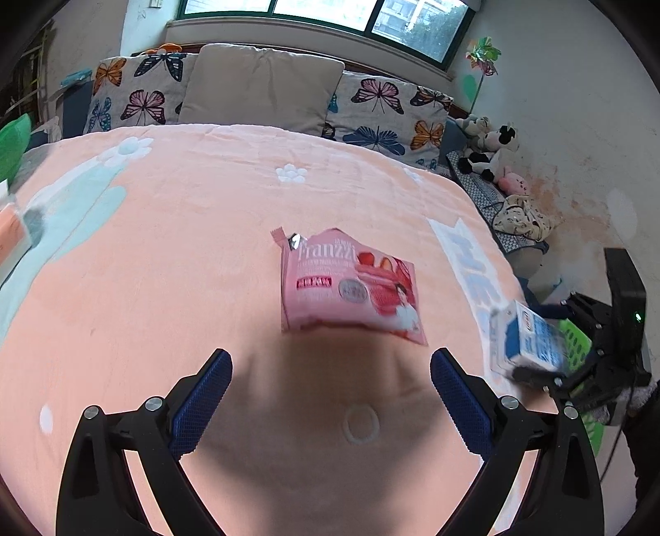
**Question:** Compute the depth of the carton seen at (524, 342) in camera coordinates.
**Answer:** Approximately 17.3 cm.

**Question:** What's the range from the camera to the beige cushion seen at (259, 86)?
**Answer:** 70.0 cm or so.

**Question:** Between point (461, 149) and the pink Franzzi snack wrapper seen at (351, 284), what's closest to the camera?
**Answer:** Closer: the pink Franzzi snack wrapper seen at (351, 284)

**Question:** Could you tell me how far apart the carton seen at (524, 342) and the beige cushion seen at (259, 86) really are?
**Answer:** approx 102.1 cm

**Question:** In this picture, how far from the camera is point (123, 363)?
**Answer:** I'd say 11.7 cm.

**Question:** Determine the distance from the pink Franzzi snack wrapper seen at (351, 284) to the peach blanket seen at (185, 268).
**Answer:** The distance is about 12.5 cm.

**Question:** Is it the case that point (227, 374) is closer to the camera than the peach blanket seen at (185, 268)? Answer yes or no.
**Answer:** Yes

**Question:** please estimate depth for point (378, 119)
**Answer:** I'd estimate 84.9 cm.

